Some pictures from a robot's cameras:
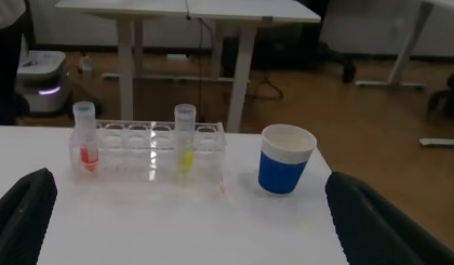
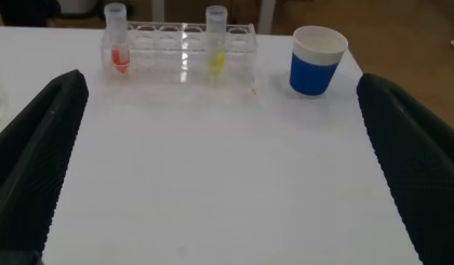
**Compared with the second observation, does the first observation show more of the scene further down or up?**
up

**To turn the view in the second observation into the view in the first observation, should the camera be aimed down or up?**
up

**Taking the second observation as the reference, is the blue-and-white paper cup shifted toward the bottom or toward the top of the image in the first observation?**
toward the bottom

